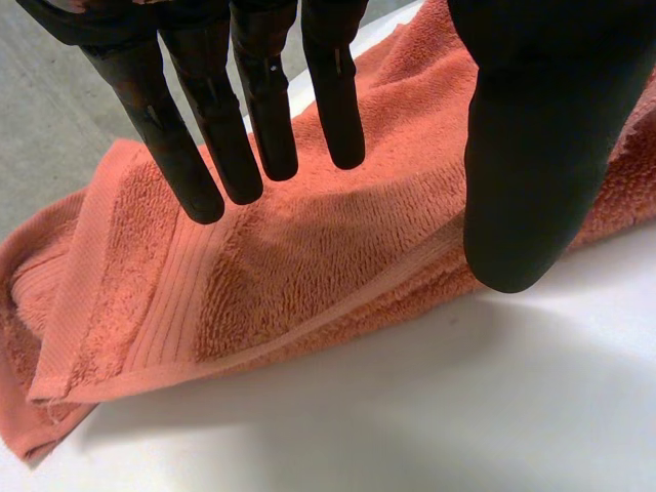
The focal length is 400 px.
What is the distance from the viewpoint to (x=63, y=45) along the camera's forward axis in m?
0.534

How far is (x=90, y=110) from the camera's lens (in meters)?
0.557

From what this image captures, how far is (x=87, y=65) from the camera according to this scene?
55.4 centimetres

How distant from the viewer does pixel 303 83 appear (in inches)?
28.83

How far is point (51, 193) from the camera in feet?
1.730

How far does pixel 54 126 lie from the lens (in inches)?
20.81

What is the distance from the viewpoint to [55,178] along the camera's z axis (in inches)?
20.90

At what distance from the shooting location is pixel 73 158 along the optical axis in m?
0.544

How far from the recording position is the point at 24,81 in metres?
0.505
